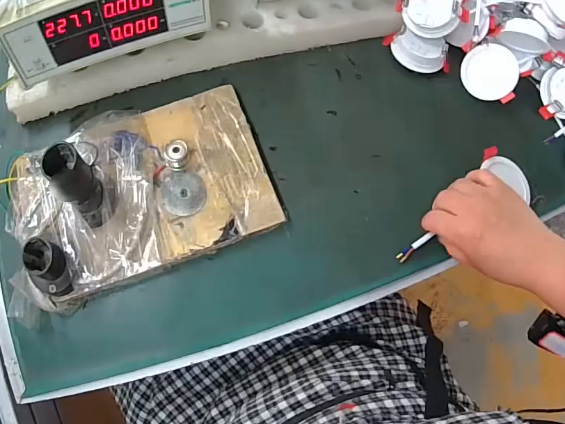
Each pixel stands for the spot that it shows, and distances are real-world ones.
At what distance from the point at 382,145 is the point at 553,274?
9.33 inches

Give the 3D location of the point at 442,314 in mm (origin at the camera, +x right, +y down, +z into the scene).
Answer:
(450, 304, 1148)

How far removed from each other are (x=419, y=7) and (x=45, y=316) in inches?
21.21

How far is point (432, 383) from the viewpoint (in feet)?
1.24

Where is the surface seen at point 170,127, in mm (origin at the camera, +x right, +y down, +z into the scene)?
(-121, -86, 438)

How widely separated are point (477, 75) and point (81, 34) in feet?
1.48

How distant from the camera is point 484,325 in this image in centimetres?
110.8

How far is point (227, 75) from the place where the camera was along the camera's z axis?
48.0 centimetres

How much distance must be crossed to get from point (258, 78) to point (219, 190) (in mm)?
150

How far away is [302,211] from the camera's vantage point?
1.432 feet

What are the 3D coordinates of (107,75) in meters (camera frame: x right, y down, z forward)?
(-0.208, -0.149, 0.447)

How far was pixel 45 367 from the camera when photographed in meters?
0.38

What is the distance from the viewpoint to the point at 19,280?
1.178 feet

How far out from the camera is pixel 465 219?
1.160 ft

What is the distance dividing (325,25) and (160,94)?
21.2 centimetres

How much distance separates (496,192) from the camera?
0.36m

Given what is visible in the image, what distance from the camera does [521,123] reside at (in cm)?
48.2
